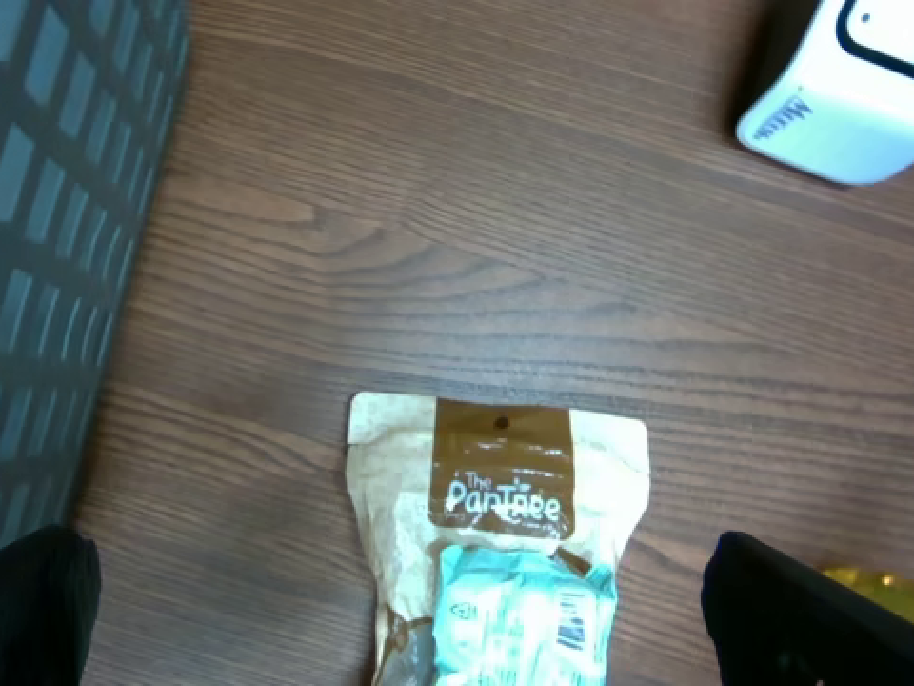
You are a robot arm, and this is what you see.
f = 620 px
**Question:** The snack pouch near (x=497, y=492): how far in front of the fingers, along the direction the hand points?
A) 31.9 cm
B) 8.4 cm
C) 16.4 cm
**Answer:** C

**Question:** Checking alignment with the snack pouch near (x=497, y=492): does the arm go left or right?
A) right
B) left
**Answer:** A

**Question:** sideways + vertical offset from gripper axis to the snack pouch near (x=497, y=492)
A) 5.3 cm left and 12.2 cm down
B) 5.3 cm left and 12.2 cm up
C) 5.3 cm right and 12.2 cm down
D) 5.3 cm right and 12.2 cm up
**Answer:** C

